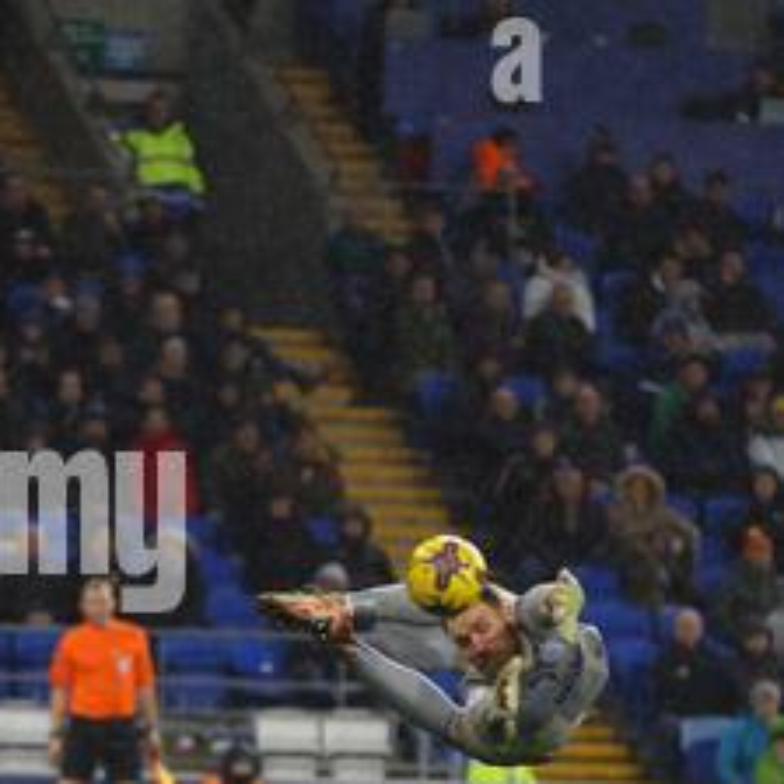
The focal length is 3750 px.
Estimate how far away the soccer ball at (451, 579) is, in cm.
1300.8
